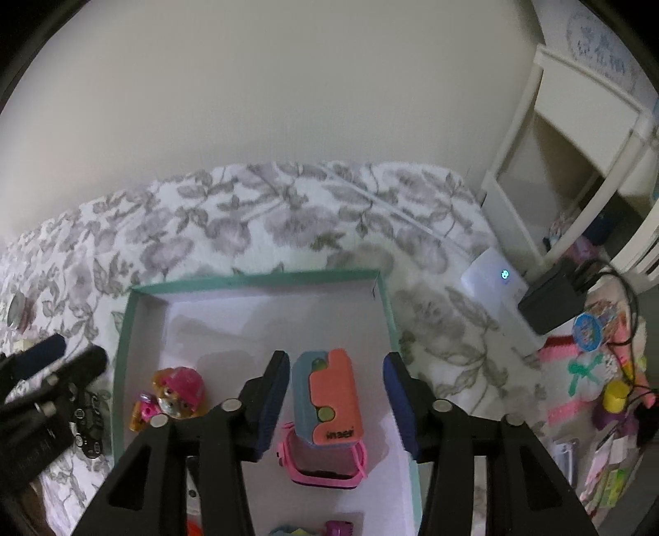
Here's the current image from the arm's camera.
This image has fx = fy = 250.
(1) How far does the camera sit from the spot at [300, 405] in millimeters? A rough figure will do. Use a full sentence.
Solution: In this image, the depth of the spot at [300, 405] is roughly 150 mm.
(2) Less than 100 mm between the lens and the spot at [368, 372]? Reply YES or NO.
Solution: NO
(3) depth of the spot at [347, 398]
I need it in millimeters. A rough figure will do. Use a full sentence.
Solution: The spot at [347, 398] sits 150 mm from the camera.
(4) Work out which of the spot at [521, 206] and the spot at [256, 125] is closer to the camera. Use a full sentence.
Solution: Of the spot at [521, 206] and the spot at [256, 125], the shallower in depth is the spot at [256, 125].
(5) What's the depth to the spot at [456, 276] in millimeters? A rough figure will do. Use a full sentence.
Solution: The z-distance from the camera to the spot at [456, 276] is 242 mm.
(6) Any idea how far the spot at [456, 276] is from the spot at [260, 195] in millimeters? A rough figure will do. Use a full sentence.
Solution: Taking depth into account, the spot at [456, 276] and the spot at [260, 195] are 242 mm apart.
